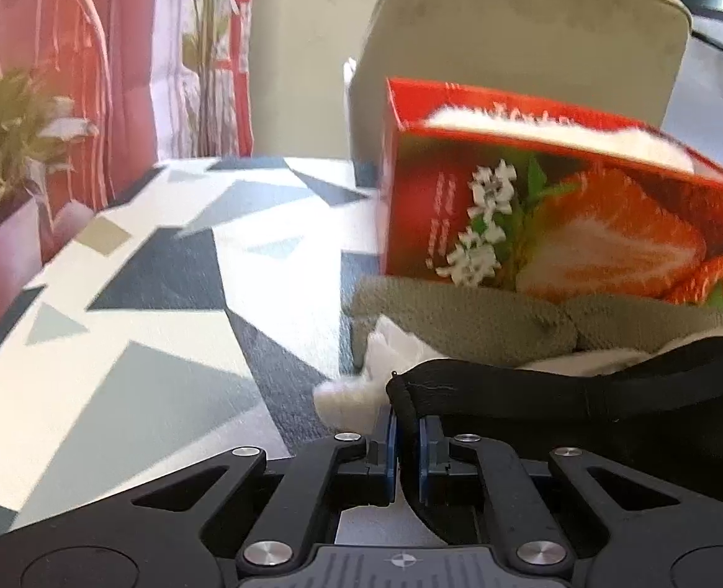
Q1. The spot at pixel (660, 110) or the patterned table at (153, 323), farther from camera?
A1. The spot at pixel (660, 110)

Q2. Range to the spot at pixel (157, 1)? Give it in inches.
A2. Approximately 18.7 in

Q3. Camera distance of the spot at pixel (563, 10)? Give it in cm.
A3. Approximately 42.9 cm

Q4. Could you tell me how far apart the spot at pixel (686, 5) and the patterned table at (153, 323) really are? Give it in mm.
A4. Approximately 2217 mm

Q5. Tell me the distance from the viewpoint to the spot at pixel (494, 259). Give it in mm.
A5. Approximately 296 mm

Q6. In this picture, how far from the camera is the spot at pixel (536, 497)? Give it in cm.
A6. Approximately 7.2 cm

